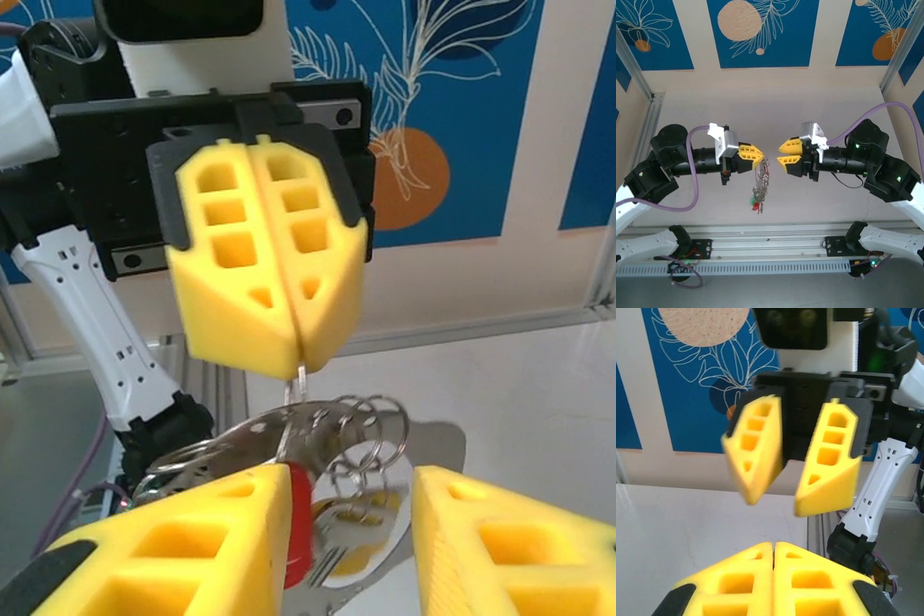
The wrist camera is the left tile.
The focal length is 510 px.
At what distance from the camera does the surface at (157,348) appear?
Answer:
32.3 inches
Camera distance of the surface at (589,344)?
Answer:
31.1 inches
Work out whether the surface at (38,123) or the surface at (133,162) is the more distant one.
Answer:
the surface at (38,123)
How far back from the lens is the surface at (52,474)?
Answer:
24.9 inches
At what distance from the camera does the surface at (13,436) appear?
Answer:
26.9 inches
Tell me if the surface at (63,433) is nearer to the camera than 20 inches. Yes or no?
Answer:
no
